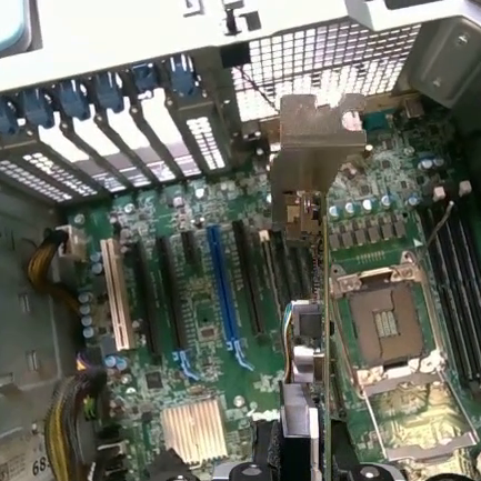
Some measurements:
1. For the longest reach from an image edge to the square processor socket, should the arm enter from the right or left edge?
Left.
2. Should a rope on the square processor socket be pulled rightwards to centre it in the frame?
No.
